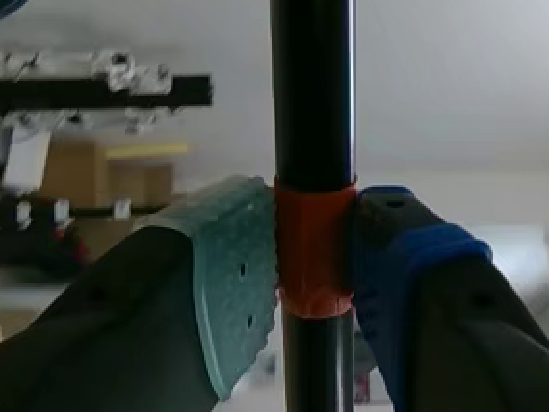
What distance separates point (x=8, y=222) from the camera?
198.8 cm
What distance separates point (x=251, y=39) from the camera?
196.5 cm
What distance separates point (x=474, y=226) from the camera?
274.6 cm
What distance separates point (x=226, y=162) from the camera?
262.9 cm
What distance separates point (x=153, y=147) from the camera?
252.0 cm
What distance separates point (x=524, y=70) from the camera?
211.7 cm
